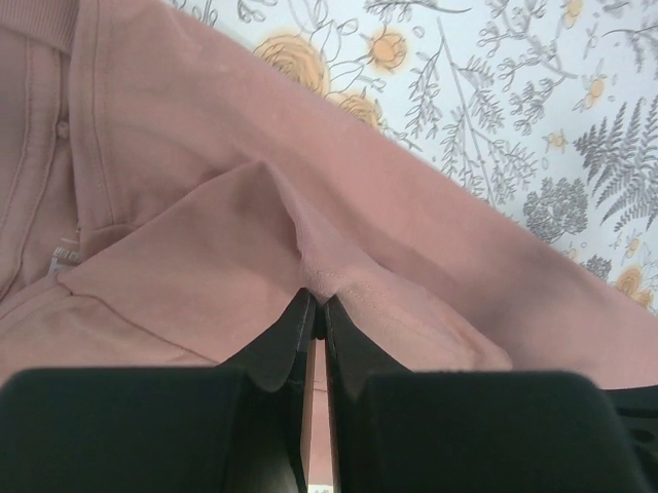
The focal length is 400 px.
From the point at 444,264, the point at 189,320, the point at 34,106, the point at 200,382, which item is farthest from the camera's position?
the point at 444,264

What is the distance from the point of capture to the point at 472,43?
8.69 inches

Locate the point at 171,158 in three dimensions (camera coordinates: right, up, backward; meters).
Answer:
(-0.064, 0.039, -0.171)

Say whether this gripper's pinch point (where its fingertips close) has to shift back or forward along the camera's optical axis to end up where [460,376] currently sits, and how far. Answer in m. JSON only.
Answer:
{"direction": "back", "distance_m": 0.116}

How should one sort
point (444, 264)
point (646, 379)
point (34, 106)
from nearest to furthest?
1. point (34, 106)
2. point (444, 264)
3. point (646, 379)

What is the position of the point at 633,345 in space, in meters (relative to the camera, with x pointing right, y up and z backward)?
(0.285, -0.087, -0.363)

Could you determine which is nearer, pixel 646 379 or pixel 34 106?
pixel 34 106

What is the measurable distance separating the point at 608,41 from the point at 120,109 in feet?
0.976

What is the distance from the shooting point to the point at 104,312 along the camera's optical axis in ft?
0.580

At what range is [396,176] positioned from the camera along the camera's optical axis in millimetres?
223

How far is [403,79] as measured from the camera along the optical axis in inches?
8.31

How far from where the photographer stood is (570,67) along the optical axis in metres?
0.255

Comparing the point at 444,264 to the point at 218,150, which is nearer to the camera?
the point at 218,150

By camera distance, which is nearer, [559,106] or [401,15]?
[401,15]

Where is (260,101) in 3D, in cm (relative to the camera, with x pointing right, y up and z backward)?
(-2.6, 6.5, -17.4)

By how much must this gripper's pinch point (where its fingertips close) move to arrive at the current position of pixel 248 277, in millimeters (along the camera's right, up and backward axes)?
(-34, 5, -48)

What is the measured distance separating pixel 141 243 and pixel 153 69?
0.235 ft

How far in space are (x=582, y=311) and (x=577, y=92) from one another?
17.2 centimetres

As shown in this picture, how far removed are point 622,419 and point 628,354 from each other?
20.9 cm

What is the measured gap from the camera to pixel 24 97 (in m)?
0.150

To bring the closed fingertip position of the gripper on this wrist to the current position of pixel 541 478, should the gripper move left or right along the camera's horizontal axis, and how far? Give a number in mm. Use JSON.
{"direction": "right", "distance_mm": 17}

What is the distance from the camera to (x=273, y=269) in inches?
7.85

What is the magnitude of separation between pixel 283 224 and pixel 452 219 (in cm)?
11.4

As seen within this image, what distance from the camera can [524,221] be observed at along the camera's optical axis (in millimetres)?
281

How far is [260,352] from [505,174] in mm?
230

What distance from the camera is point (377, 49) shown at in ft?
0.658

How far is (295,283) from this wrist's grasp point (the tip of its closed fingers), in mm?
58
